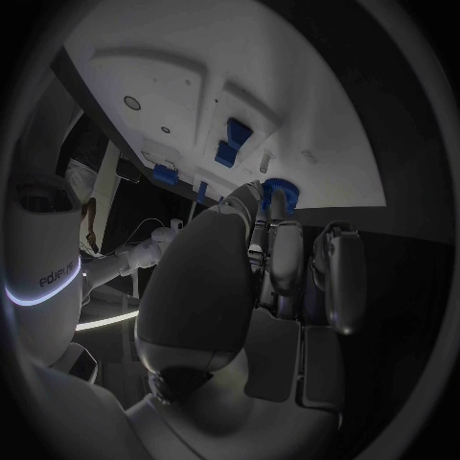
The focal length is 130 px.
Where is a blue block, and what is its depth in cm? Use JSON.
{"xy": [225, 155], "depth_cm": 13.5}
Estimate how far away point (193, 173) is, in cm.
29.1
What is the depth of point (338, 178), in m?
0.119
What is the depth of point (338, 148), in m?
0.085
